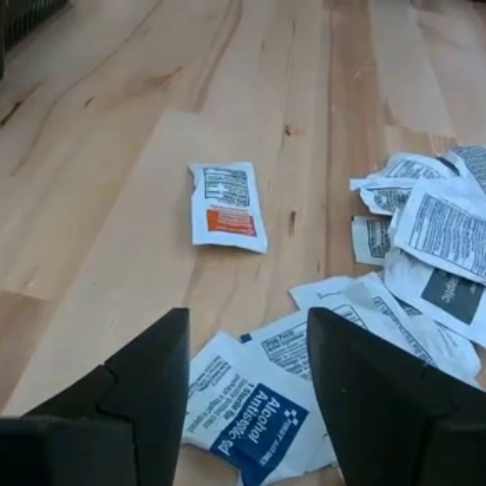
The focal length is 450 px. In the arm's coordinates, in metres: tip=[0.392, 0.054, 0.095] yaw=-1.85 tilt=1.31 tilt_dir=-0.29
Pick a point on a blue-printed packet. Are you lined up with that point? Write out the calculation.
Blue-printed packet: at (258, 418)
Spot straight below the gripper: (239, 432)
Offset right in the image ≈ 0.006 m
Offset up in the image ≈ 0.005 m
Image right, in the arm's axes = (cos(yaw), sin(yaw)) = (cos(-1.85), sin(-1.85)) = (-0.276, -0.961)
Image up, in the arm's axes = (-sin(yaw), cos(yaw)) = (0.961, -0.276)
Move = offset right × image right + offset up × image up = 0.006 × (-0.276, -0.961) + 0.005 × (0.961, -0.276) = (0.003, -0.007) m
Goal = tip + move = (0.392, 0.054) + (0.003, -0.007) = (0.395, 0.047) m
Length of the move = √(0.003² + (-0.007)²) = 0.008 m
Lined up (within 0.02 m)? 0.008 < 0.02, so yes
